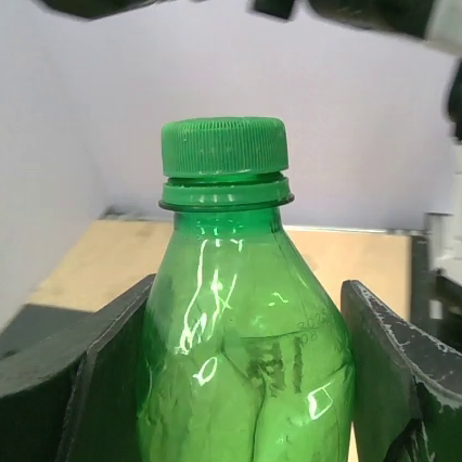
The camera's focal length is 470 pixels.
The width across the green cap at pixel (225, 153) works out to 20 mm.
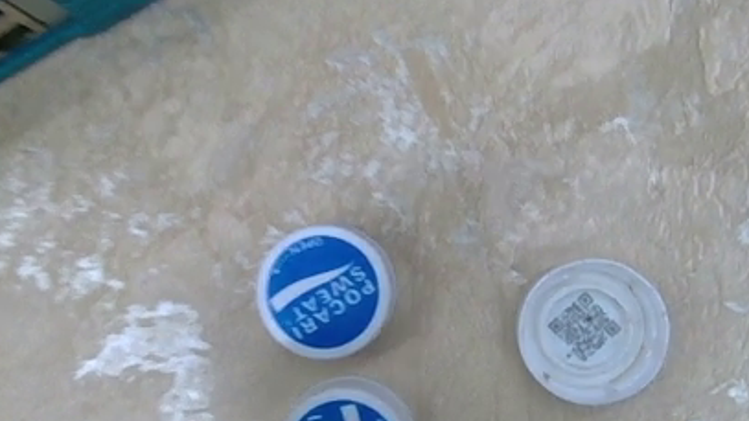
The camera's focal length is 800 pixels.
The width across the cap at pixel (593, 313) works out to 30 mm.
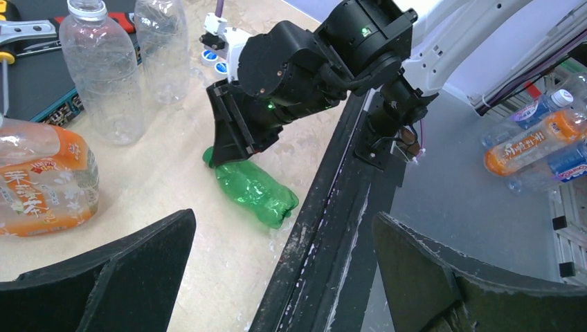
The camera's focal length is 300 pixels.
The width across the green bottle works out to 58 mm.
